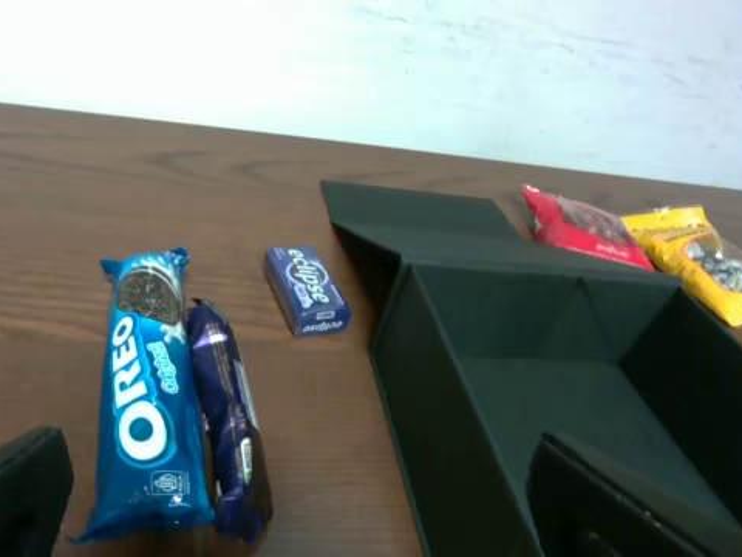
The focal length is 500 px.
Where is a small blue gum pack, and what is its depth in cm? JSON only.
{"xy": [311, 300], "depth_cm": 34.0}
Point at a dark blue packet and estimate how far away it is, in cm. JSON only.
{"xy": [241, 486], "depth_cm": 22.3}
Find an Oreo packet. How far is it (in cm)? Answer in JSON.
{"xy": [153, 497], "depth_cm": 20.9}
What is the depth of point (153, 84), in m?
0.569
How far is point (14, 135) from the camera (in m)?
0.493
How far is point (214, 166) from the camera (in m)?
0.514
